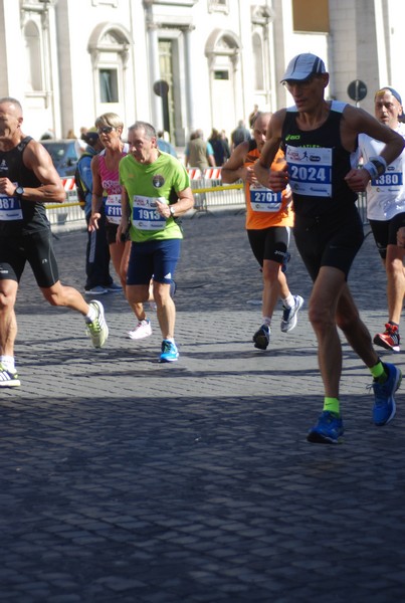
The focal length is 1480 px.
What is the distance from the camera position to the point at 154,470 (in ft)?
21.5

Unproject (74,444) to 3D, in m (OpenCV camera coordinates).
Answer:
(-0.63, 0.70, 7.24)

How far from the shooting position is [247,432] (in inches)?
291

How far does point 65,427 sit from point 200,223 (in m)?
21.4

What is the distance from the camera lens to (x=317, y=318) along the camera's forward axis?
7.05 metres

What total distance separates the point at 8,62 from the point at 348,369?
36.2 m

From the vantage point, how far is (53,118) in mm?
47188

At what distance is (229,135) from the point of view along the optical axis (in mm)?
56875

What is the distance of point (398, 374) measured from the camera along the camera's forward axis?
300 inches

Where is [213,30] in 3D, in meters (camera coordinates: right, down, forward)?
(0.42, -10.39, 56.66)

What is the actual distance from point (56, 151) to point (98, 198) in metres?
20.6

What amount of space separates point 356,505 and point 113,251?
6.75m

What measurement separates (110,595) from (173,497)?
4.45 feet

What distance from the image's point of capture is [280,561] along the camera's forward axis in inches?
197

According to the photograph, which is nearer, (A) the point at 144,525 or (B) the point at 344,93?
(A) the point at 144,525

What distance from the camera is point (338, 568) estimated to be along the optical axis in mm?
4875

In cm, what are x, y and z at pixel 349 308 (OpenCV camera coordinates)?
(73, 3, 734)

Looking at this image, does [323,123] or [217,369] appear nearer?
[323,123]

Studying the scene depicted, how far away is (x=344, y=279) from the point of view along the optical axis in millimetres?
7152

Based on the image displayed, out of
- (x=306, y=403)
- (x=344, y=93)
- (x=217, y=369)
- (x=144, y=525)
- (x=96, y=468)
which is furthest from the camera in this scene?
(x=344, y=93)

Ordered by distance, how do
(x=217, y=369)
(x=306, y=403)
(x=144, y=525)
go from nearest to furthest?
(x=144, y=525), (x=306, y=403), (x=217, y=369)

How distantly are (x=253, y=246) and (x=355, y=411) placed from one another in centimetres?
355

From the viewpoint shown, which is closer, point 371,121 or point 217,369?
point 371,121
